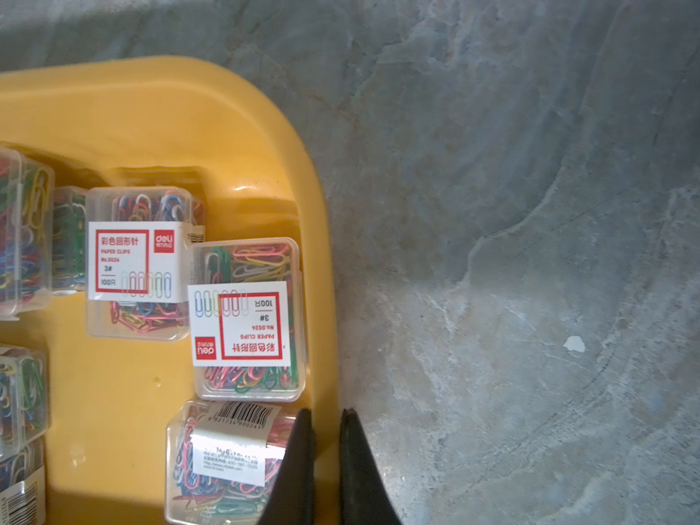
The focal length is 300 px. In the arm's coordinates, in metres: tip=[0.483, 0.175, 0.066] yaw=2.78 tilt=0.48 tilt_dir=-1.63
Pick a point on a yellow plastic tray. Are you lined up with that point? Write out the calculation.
Yellow plastic tray: at (148, 121)
Going straight down, the gripper lands at: (324, 428)
Error right in the image ~ -0.072 m
Error up in the image ~ 0.101 m
Image right, in the arm's axes = (cos(yaw), sin(yaw)) = (cos(2.78), sin(2.78)) = (-0.935, 0.354)
Image up, in the arm's axes = (-sin(yaw), cos(yaw)) = (-0.354, -0.935)
Move = error right * image right + error up * image up = -0.072 * (-0.935, 0.354) + 0.101 * (-0.354, -0.935) = (0.032, -0.120) m
Goal = tip + move = (0.483, 0.175) + (0.032, -0.120) = (0.515, 0.055) m
Distance to move = sqrt(0.032**2 + (-0.120)**2) = 0.124 m
Lined up (within 0.02 m)? 0.124 >= 0.02, so no
